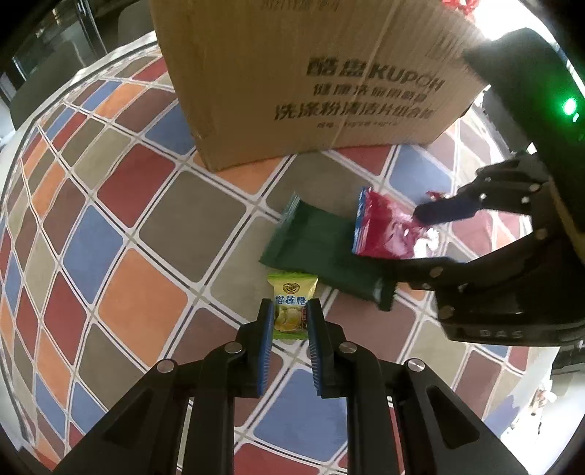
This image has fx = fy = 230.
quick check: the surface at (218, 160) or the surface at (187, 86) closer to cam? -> The surface at (187, 86).
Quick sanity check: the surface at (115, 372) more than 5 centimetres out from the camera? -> Yes.
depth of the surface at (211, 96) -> Approximately 9.0 centimetres.
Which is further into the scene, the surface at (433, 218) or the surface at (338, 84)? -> The surface at (433, 218).
